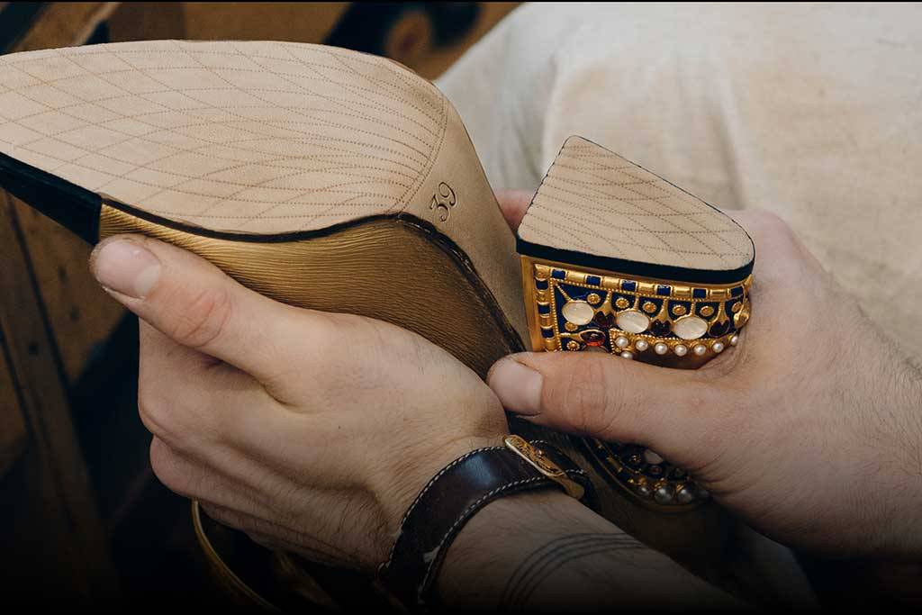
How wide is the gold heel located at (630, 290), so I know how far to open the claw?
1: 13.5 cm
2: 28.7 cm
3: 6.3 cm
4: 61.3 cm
3: 6.3 cm
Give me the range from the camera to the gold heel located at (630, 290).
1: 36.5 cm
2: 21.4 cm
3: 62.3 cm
1: 36.5 cm
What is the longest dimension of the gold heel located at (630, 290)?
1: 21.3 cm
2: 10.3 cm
2: 10.3 cm
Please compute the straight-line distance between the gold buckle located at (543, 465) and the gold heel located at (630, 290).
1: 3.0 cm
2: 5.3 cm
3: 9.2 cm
2: 5.3 cm
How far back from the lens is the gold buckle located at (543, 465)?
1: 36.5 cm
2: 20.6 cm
1: 36.5 cm
